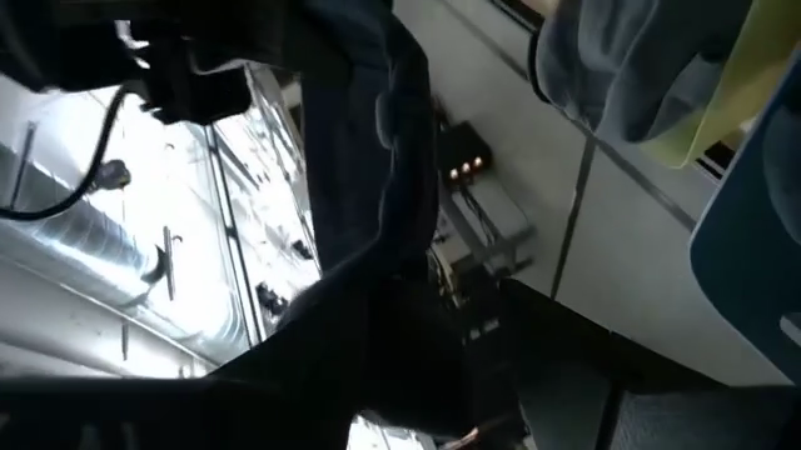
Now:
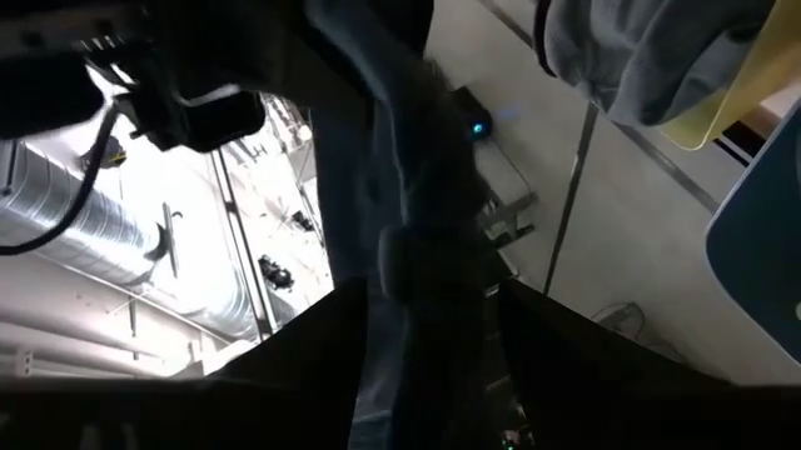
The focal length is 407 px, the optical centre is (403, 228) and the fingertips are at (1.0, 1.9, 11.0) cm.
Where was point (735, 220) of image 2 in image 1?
[716, 227]
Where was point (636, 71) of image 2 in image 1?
[619, 90]
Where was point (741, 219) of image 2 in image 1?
[722, 225]
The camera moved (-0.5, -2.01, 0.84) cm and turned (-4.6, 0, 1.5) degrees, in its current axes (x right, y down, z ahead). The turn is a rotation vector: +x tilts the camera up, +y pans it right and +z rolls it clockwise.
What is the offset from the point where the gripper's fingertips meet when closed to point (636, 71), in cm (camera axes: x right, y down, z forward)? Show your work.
In image 1: (619, 90)
Lens distortion: small
Without the rotation = (619, 90) rotated by (4.6, 0, -1.5) degrees = (622, 47)
Disparity in y = 47 - 71 = -24 px
Pixels from centre = 47 - 228 = -181 px
Depth = (focal length × move down - pixels from centre × move ahead) / disparity = (407 × (-2.01) - (-181) × 0.84) / (-24) = (-818.07 - (-152.04)) / (-24) = -666.03 / (-24) = 27.8 cm
Right of the camera ≈ 16.2 cm
Down from the camera ≈ -10.9 cm
Offset = (right, down, depth) - fingertips = (16.2, -10.9, 27.8) - (1.0, 1.9, 11.0) = (15.2, -12.8, 16.8) cm
Would the fingertips close on that exact spot? no
